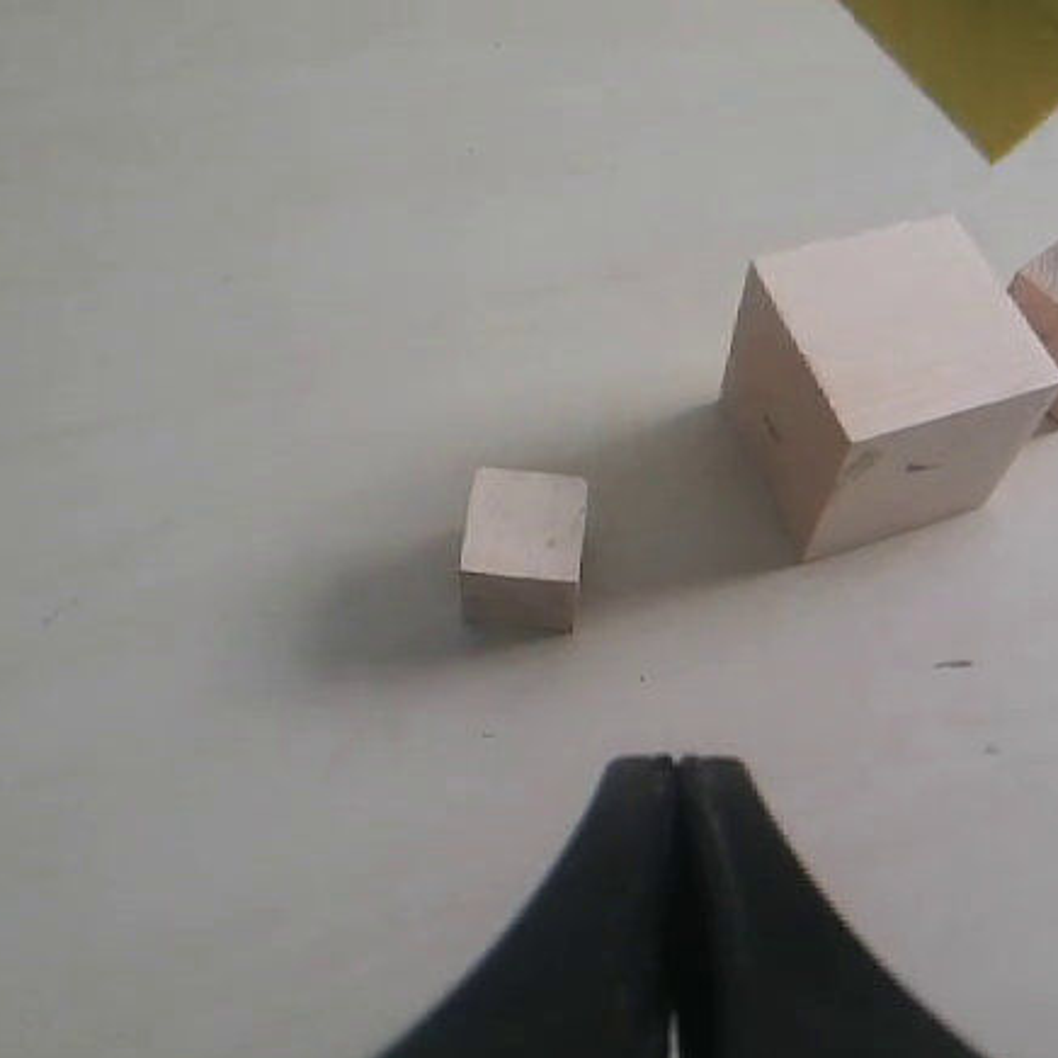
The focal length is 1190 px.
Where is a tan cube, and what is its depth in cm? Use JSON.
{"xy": [891, 382], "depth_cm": 38.1}
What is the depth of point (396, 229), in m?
0.498
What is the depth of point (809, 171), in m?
0.540
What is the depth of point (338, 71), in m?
0.541
